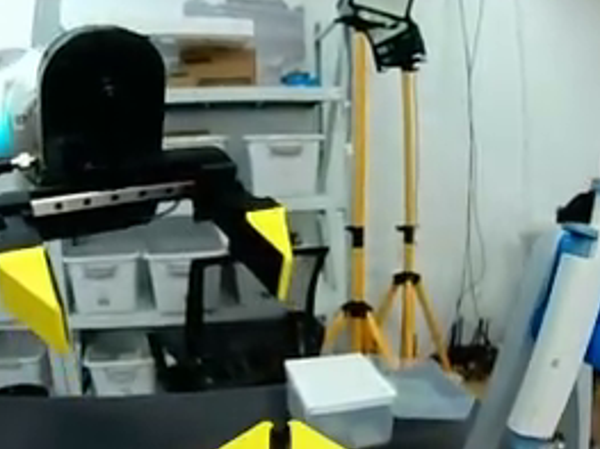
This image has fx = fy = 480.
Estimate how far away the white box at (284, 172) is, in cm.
181.2
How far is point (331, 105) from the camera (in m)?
2.075
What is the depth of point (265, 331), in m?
1.586
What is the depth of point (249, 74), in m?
1.946
